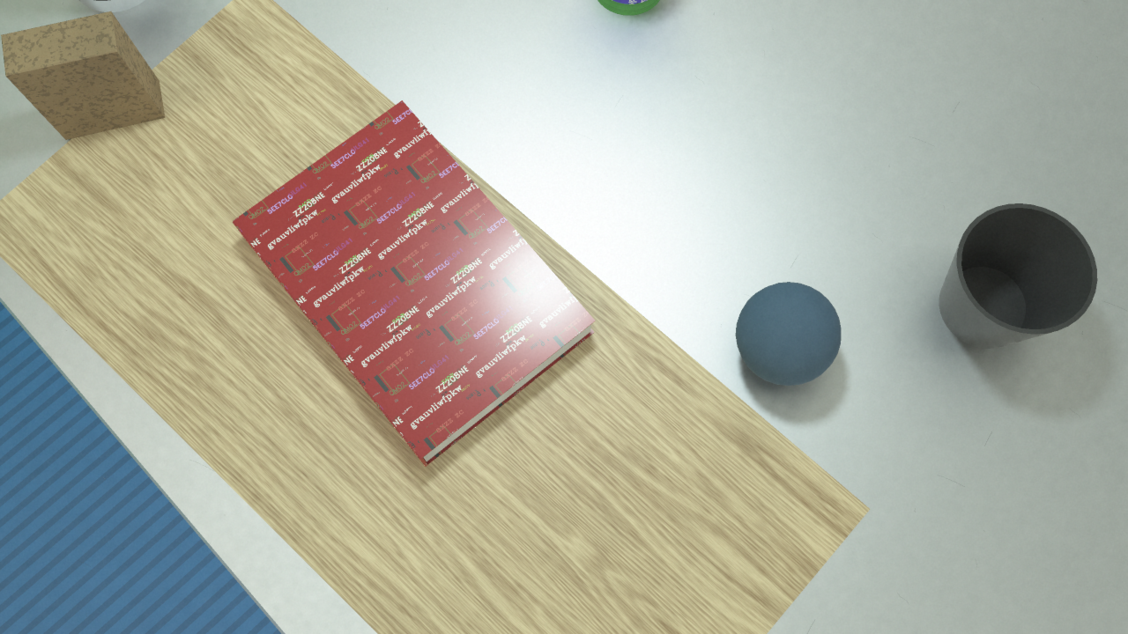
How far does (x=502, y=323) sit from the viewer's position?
725 mm

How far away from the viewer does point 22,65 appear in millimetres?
713

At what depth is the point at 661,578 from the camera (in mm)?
701

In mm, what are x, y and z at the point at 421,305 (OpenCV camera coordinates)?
(-93, -7, 729)

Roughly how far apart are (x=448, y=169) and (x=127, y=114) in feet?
0.770

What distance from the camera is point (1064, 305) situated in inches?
27.65

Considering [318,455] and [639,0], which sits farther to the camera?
[639,0]

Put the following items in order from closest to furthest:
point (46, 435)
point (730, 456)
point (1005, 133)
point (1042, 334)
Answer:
point (1042, 334) → point (730, 456) → point (1005, 133) → point (46, 435)

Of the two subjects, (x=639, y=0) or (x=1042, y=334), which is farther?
(x=639, y=0)

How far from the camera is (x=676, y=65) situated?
814mm

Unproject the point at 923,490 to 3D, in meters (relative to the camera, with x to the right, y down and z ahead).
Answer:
(0.232, 0.112, 0.718)

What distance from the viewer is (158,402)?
738 mm

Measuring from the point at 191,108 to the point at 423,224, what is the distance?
20.4cm

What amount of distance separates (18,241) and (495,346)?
34.6 cm

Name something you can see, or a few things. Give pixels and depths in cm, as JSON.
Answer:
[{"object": "book", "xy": [415, 280], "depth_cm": 73.5}, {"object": "cup", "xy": [1017, 276], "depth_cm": 75.2}]

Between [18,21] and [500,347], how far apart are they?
44.9cm

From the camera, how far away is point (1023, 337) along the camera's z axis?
2.257ft

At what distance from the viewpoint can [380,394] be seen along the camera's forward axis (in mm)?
711
